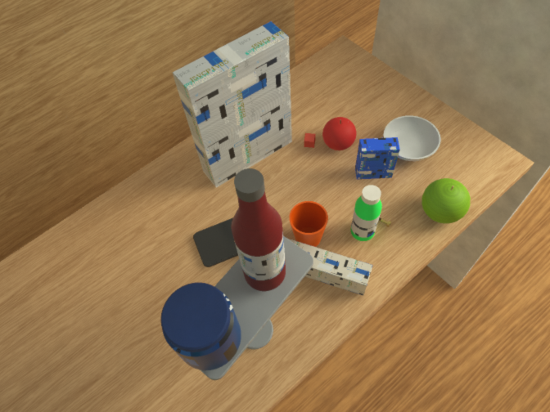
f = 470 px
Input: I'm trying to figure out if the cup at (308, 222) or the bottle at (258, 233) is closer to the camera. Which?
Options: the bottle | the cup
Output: the bottle
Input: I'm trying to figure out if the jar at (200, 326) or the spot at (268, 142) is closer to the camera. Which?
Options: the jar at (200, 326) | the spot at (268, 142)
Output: the jar at (200, 326)
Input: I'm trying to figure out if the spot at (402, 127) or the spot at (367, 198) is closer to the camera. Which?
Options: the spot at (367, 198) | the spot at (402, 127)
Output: the spot at (367, 198)
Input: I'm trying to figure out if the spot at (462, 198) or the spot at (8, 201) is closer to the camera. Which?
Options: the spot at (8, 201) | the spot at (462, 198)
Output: the spot at (462, 198)
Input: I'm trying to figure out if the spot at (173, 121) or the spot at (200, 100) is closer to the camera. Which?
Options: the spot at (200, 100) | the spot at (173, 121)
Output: the spot at (200, 100)
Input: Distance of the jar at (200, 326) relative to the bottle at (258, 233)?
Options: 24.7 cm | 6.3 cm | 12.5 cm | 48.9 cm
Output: 12.5 cm
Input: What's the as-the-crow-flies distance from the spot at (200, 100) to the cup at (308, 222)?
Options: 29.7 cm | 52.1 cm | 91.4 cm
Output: 29.7 cm
